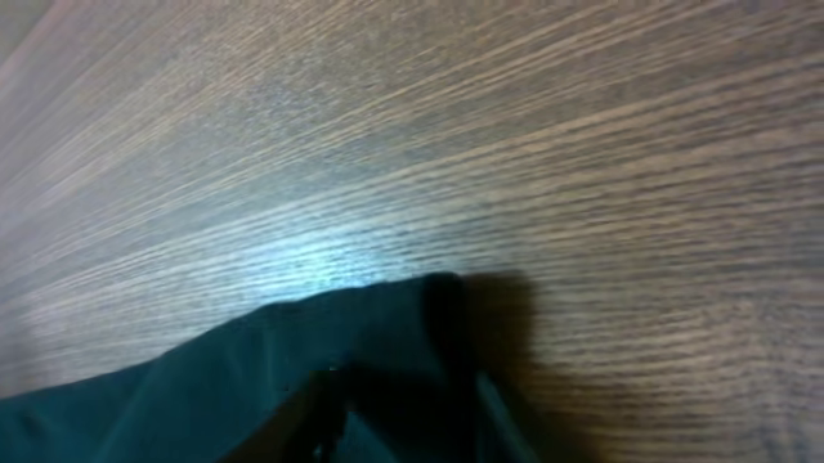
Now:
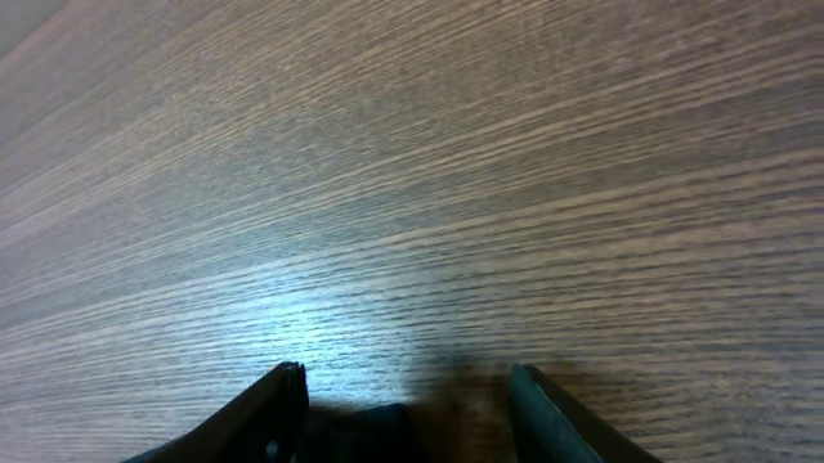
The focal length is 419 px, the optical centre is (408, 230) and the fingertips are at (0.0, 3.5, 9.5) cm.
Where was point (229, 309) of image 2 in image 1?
[246, 253]
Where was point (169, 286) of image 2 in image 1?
[190, 234]
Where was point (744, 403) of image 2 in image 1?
[770, 324]
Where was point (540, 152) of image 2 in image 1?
[552, 71]
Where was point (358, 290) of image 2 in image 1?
[367, 226]
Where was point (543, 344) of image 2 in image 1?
[553, 271]
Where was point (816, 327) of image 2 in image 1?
out of view
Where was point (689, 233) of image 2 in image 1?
[717, 145]
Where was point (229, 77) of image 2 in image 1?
[239, 22]
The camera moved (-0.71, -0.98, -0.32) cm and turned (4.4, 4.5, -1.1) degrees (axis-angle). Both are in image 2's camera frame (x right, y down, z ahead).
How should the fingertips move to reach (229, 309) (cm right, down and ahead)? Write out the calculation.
Match in image 1: (246, 253)
Lens distortion: small
With the camera's turn undone = (246, 253) rotated by (-4.4, -4.5, 1.1) degrees = (205, 283)
Disparity in y = 283 - 309 = -26 px
Pixels from centre = 283 - 230 = 53 px
Depth = (focal length * move down - pixels from centre * move ahead) / disparity = (419 * (-0.98) - 53 * (-0.32)) / (-26) = (-410.62 - (-16.96)) / (-26) = -393.66 / (-26) = 15.1 cm
Right of the camera = (x - centre x) * depth / focal length = (229 - 408) * 15.1 / 419 = -6.5 cm
Down from the camera = (y - centre y) * depth / focal length = (309 - 230) * 15.1 / 419 = 2.8 cm
Offset = (right, down, depth) - fingertips = (-6.5, 2.8, 15.1) - (0.0, 3.5, 9.5) = (-6.5, -0.7, 5.6) cm
Is that point where the fingertips would close? no
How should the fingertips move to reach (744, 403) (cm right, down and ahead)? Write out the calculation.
Match in image 1: (770, 324)
Lens distortion: small
With the camera's turn undone = (770, 324) rotated by (-4.4, -4.5, 1.1) degrees = (720, 358)
Disparity in y = 358 - 403 = -45 px
Pixels from centre = 358 - 230 = 128 px
Depth = (focal length * move down - pixels from centre * move ahead) / disparity = (419 * (-0.98) - 128 * (-0.32)) / (-45) = (-410.62 - (-40.96)) / (-45) = -369.66 / (-45) = 8.2 cm
Right of the camera = (x - centre x) * depth / focal length = (744 - 408) * 8.2 / 419 = 6.6 cm
Down from the camera = (y - centre y) * depth / focal length = (403 - 230) * 8.2 / 419 = 3.4 cm
Offset = (right, down, depth) - fingertips = (6.6, 3.4, 8.2) - (0.0, 3.5, 9.5) = (6.6, -0.1, -1.3) cm
Is that point where the fingertips would close? no
